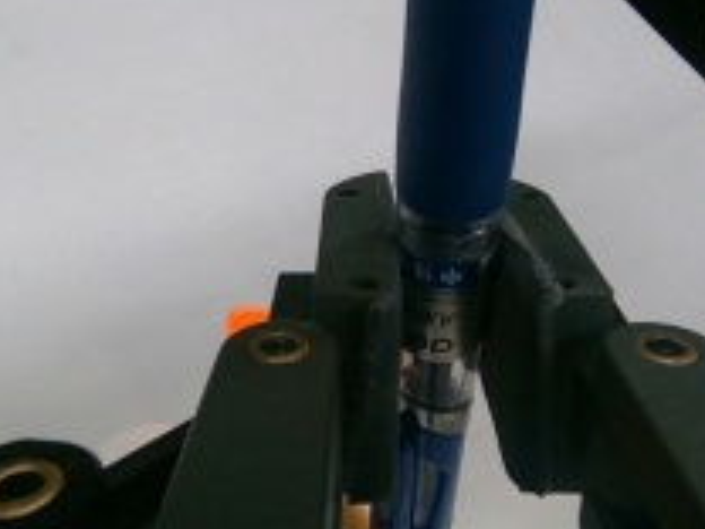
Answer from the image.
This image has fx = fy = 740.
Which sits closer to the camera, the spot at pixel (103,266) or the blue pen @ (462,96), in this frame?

Between the spot at pixel (103,266) and the blue pen @ (462,96), the one closer to the camera is the blue pen @ (462,96).

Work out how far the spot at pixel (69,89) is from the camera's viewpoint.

The depth of the spot at pixel (69,89) is 290 millimetres.

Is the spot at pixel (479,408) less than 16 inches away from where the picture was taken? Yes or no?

yes

